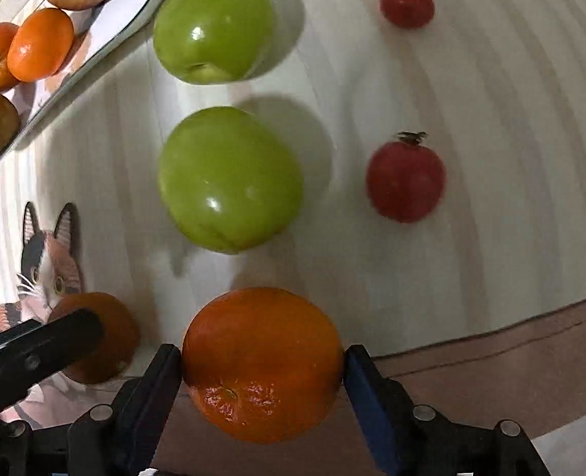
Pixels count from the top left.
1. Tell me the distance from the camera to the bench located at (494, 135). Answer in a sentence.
It's roughly 0.113 metres from the lens.
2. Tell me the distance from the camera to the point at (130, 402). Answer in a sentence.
It's roughly 0.068 metres from the lens.
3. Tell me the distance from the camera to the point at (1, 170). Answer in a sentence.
It's roughly 0.208 metres from the lens.
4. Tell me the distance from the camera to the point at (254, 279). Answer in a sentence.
It's roughly 0.141 metres from the lens.
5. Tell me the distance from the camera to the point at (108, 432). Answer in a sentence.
It's roughly 0.056 metres from the lens.
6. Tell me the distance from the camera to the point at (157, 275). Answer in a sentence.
It's roughly 0.155 metres from the lens.
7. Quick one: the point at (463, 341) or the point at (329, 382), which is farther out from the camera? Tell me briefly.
the point at (463, 341)
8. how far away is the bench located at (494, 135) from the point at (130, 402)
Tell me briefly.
Estimated: 0.165 metres.
